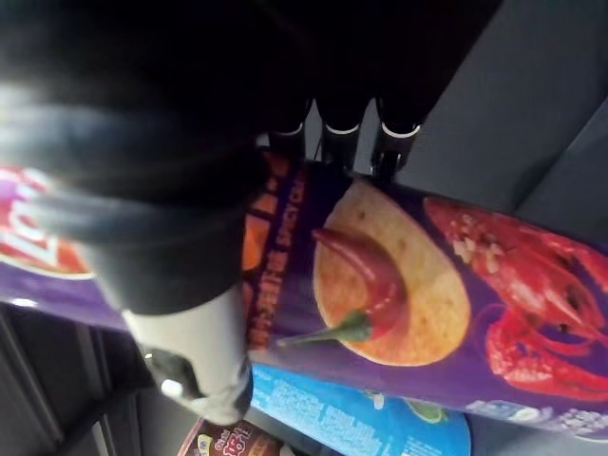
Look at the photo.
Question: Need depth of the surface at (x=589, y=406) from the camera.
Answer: about 0.091m

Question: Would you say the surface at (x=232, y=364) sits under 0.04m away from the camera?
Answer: nope

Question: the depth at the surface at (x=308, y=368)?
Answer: about 0.088m

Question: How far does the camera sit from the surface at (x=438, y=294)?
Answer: about 0.088m

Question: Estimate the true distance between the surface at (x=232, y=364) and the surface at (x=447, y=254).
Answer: about 0.071m

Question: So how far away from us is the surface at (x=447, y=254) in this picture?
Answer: about 0.091m

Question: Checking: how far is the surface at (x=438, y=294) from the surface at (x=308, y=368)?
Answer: about 0.045m

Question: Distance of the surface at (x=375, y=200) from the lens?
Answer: about 0.094m

